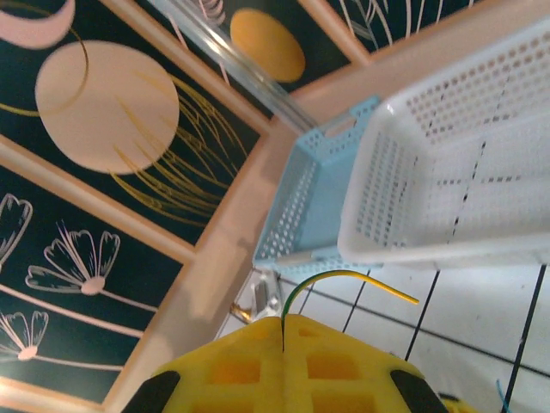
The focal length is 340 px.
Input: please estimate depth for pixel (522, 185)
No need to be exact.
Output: Depth: 37 cm.
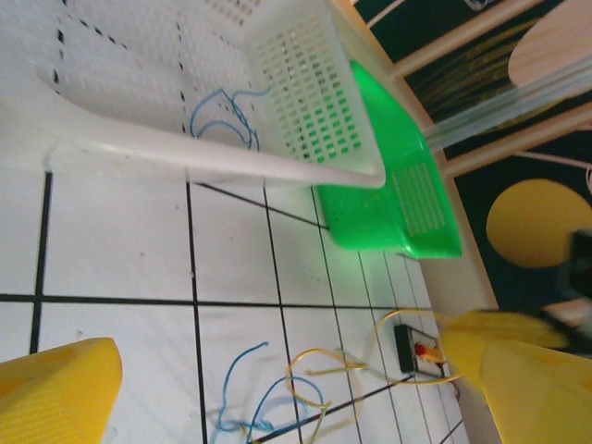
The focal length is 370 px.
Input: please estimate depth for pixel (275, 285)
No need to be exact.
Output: Depth: 34 cm.
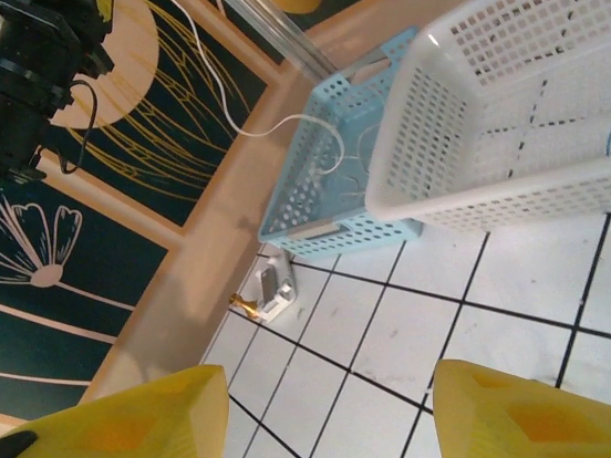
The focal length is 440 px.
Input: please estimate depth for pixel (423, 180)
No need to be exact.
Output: Depth: 44 cm.
